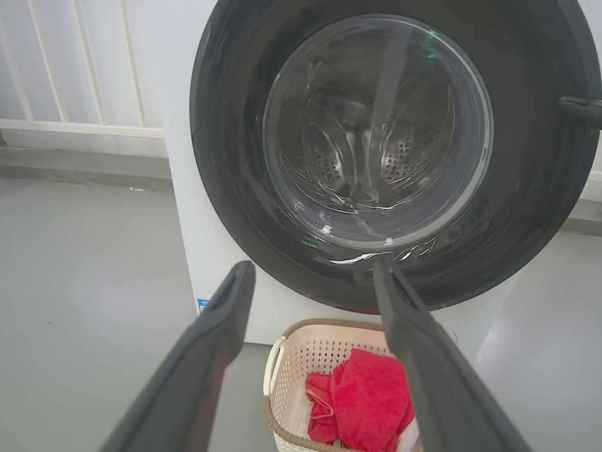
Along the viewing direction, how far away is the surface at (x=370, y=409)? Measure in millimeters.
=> 441 millimeters
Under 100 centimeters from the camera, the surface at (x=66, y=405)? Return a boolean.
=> true
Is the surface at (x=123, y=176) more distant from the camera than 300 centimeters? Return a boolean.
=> false
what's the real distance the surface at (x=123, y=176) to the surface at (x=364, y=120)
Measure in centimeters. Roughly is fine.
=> 129 centimeters
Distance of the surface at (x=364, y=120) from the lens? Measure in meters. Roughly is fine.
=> 0.44 meters
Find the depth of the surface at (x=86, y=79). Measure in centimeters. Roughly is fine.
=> 123 centimeters
